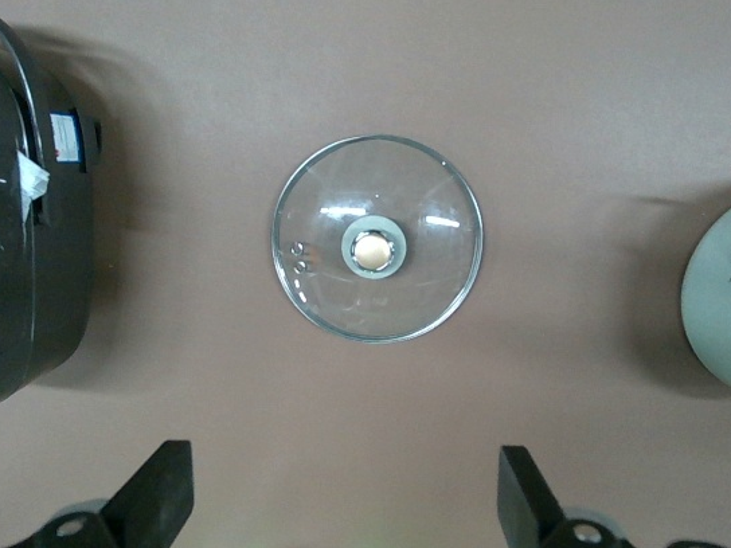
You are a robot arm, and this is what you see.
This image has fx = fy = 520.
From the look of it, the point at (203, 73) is 578 millimeters from the camera.
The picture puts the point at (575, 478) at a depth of 648 millimeters.
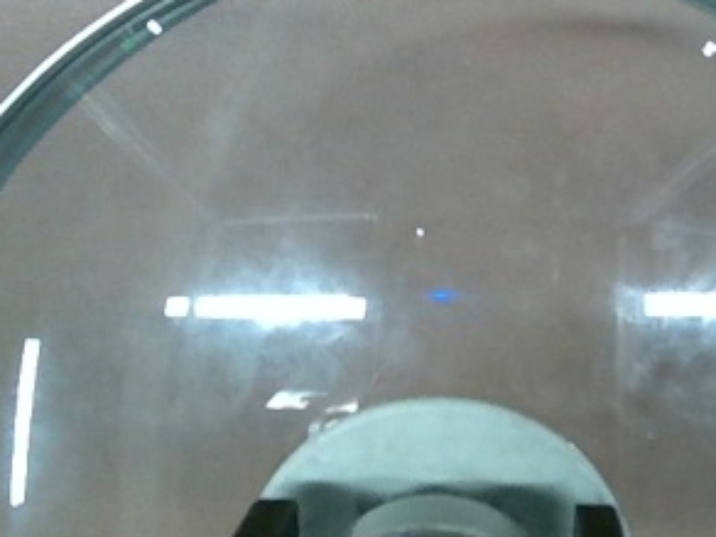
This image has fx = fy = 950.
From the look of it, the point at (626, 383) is 282 millimeters from the camera.
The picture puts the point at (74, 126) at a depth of 283 millimeters.
